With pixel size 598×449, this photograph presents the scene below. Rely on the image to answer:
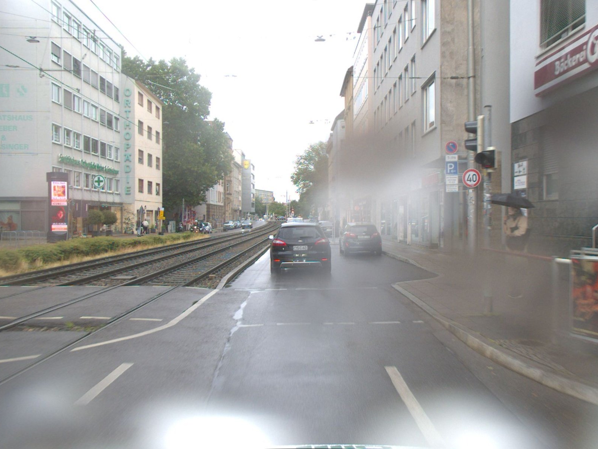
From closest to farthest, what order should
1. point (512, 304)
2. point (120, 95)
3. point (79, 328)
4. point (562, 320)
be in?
point (562, 320), point (79, 328), point (512, 304), point (120, 95)

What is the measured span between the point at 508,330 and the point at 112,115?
2491 inches

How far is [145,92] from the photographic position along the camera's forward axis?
7243 centimetres

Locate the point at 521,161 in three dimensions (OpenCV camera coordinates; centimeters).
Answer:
(725, -197, 1954)

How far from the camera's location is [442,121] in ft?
67.1

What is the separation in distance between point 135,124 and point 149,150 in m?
6.44

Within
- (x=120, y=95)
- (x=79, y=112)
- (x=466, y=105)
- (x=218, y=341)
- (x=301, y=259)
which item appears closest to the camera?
(x=218, y=341)

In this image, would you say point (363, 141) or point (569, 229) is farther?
point (363, 141)

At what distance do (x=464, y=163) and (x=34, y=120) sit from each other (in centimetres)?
3855

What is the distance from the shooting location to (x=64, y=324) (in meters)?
9.13

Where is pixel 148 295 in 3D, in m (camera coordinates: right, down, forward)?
(-2.97, 1.34, 12.00)

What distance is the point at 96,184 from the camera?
58.5 meters

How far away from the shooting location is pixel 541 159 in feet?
49.5

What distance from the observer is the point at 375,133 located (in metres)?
49.9

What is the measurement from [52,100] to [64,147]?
418 cm

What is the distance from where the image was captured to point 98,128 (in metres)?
60.3

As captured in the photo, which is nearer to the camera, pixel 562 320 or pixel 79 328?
pixel 562 320

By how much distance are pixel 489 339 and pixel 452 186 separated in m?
14.0

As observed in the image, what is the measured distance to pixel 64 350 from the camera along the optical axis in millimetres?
6954

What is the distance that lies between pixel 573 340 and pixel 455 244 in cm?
1802

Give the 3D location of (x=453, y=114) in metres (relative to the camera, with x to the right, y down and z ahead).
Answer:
(5.28, -3.57, 20.42)

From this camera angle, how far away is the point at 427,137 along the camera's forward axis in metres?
23.1

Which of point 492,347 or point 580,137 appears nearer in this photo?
point 492,347
